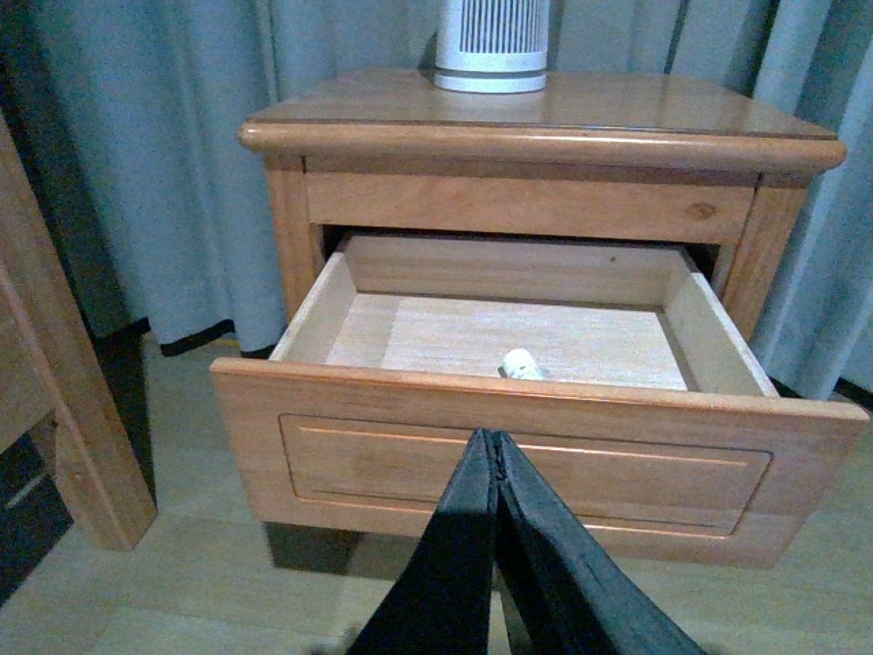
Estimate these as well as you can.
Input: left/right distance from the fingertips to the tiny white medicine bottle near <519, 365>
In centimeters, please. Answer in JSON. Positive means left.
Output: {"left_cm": -6.4}
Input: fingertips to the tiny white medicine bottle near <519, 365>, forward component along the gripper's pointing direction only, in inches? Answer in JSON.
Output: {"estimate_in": 12.7}
